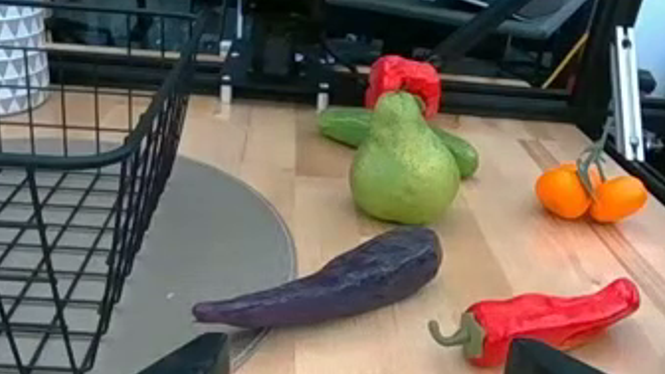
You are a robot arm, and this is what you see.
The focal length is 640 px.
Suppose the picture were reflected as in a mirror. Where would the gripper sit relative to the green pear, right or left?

right

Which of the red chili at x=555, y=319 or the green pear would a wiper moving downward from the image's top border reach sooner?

the green pear

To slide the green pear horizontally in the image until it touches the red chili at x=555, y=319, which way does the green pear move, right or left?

right

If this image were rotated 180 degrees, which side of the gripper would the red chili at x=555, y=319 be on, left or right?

left

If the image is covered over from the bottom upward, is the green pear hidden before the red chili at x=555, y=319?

no

